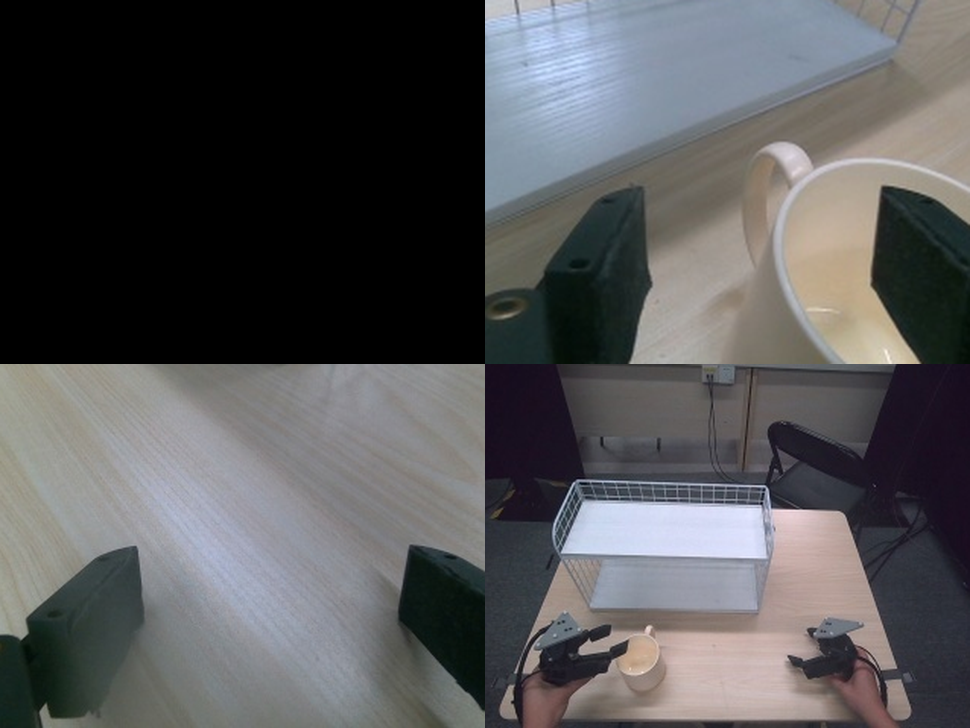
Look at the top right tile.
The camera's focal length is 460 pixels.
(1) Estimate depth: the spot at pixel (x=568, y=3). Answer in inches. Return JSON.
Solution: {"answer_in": 13.5}
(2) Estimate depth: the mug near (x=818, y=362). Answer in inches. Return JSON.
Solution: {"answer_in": 4.0}
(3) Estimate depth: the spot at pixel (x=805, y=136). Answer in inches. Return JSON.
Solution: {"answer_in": 11.6}
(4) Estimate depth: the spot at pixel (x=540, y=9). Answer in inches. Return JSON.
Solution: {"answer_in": 12.5}
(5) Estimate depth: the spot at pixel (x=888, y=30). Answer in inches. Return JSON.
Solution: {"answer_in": 16.4}
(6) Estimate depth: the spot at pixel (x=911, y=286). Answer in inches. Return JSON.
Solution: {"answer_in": 3.4}
